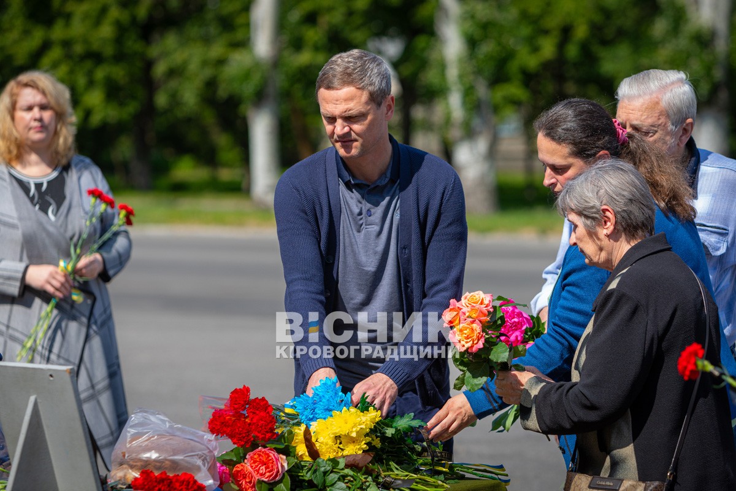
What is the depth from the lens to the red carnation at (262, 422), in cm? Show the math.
Opposite edges: (255, 397), (266, 442)
Real size across the view ≈ 12.2 cm
Apparent size = √((266 − 255)² + (442 − 397)²) = 46 px
Focal length ≈ 1700 px
Depth = focal length × real size ÷ apparent size = 1700 × 12.2 ÷ 46 = 450.9 cm
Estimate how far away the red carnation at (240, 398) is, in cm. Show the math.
Opposite edges: (243, 385), (243, 411)
Real size across the view ≈ 7.0 cm
Apparent size = 411 − 385 = 26 px
Depth = focal length × real size ÷ apparent size = 1700 × 7.0 ÷ 26 = 457.7 cm
